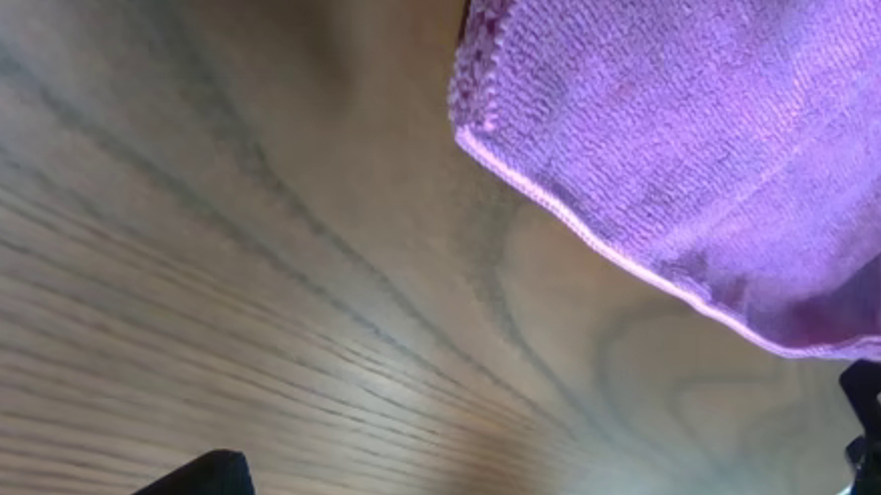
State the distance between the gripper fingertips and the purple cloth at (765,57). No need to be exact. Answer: Close to 0.13 metres.
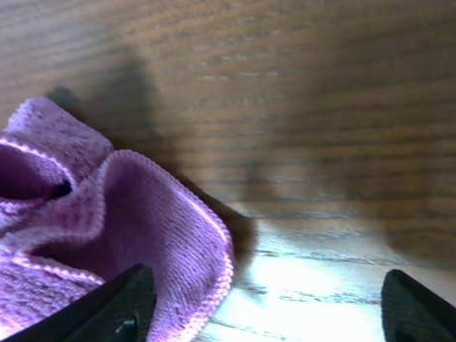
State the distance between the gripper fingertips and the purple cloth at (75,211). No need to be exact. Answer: Close to 0.08 metres.
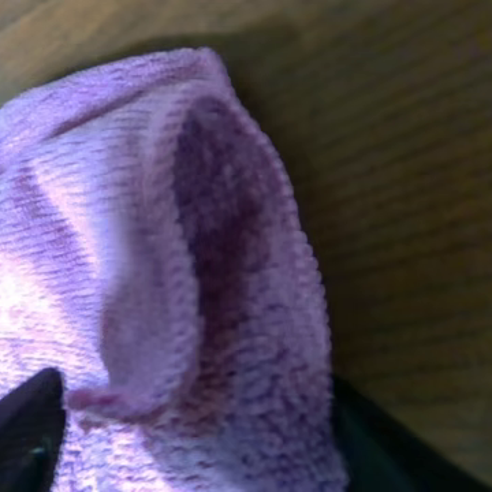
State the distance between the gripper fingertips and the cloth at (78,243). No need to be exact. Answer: Close to 0.04 metres.
